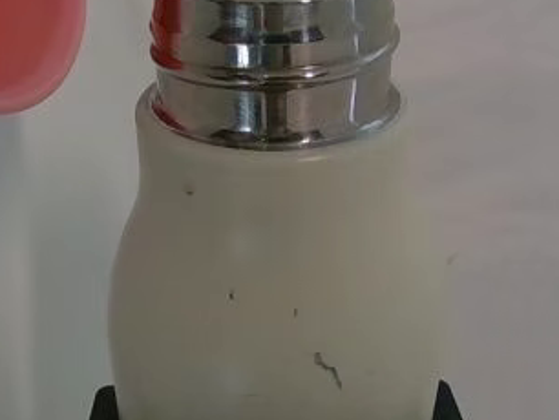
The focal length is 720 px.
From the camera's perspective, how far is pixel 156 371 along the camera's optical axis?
0.132 meters

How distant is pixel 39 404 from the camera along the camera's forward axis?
0.791ft

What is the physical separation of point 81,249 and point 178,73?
0.572 feet

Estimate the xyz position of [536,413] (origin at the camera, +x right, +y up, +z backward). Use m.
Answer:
(0.163, -0.129, -0.470)

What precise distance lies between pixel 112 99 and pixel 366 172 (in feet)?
0.688

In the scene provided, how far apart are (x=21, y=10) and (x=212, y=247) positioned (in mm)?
74

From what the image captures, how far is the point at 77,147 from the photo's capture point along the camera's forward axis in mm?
278

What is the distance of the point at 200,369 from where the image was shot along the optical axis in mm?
127

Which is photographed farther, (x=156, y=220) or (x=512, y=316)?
(x=512, y=316)

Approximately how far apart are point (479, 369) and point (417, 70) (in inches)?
7.97

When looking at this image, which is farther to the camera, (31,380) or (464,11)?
(464,11)

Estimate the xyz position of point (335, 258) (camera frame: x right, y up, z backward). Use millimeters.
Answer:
(9, -8, -120)

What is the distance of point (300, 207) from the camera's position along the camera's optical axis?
0.115m

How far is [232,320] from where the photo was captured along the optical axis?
122 mm

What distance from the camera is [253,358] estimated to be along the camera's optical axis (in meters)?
0.124

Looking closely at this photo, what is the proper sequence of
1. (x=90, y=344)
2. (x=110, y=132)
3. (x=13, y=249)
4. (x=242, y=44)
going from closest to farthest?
(x=242, y=44) < (x=13, y=249) < (x=90, y=344) < (x=110, y=132)

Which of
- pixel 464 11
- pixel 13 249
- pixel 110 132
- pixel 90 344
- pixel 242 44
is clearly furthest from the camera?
pixel 464 11

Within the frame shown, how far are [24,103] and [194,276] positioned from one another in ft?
0.152

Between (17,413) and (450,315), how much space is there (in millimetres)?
325

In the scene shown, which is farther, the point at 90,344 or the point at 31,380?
the point at 90,344

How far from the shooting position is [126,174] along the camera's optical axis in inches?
12.13

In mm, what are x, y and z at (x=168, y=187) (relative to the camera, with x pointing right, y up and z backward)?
(-19, 4, -120)

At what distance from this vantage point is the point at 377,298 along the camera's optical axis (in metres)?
0.125
